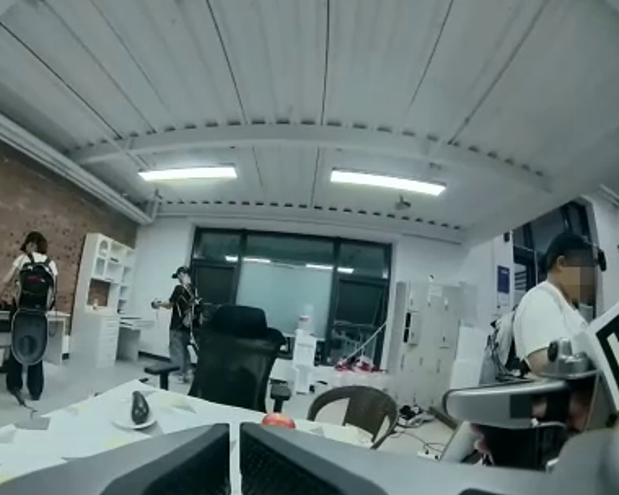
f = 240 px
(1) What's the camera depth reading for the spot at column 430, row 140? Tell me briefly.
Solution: 8.4 feet.
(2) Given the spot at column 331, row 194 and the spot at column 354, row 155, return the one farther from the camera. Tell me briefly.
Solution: The spot at column 331, row 194.
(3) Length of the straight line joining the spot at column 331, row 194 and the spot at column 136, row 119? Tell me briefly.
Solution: Roughly 9.0 feet.
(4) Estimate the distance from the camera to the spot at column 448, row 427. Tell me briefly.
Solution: 8.4 feet from the camera.
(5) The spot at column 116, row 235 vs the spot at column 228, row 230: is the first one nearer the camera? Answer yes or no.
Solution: Yes
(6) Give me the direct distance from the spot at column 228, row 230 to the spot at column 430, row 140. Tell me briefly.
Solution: Around 11.4 feet, point to point.
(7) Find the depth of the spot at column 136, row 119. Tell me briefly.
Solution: Roughly 7.1 feet.
